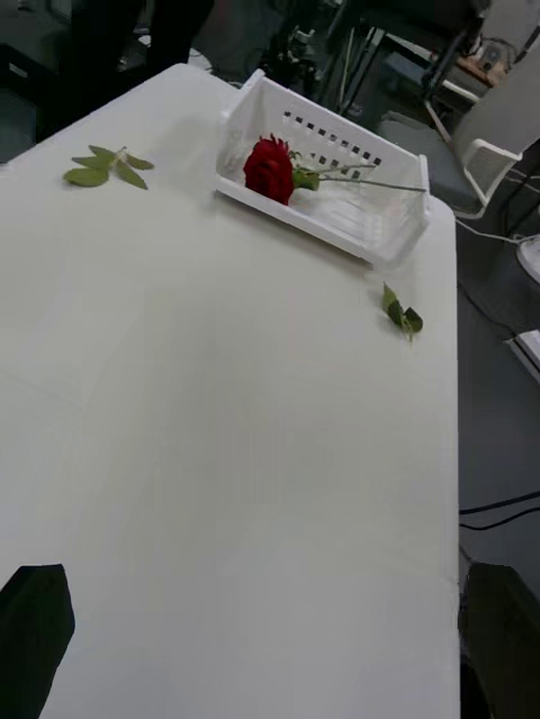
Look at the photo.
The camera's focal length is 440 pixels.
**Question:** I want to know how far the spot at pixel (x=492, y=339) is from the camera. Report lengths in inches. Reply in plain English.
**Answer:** The spot at pixel (x=492, y=339) sits 88.4 in from the camera.

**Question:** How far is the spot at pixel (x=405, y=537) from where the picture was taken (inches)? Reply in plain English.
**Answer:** In camera coordinates, the spot at pixel (x=405, y=537) has a depth of 19.3 in.

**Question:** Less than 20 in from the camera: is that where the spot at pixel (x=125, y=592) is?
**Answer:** yes

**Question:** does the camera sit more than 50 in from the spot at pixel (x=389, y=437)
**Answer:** no

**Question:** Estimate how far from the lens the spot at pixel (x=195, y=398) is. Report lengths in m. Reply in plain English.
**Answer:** Relative to the camera, the spot at pixel (x=195, y=398) sits at a depth of 0.498 m.

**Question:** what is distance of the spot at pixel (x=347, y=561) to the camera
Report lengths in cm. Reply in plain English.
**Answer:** The spot at pixel (x=347, y=561) has a depth from the camera of 44.9 cm.

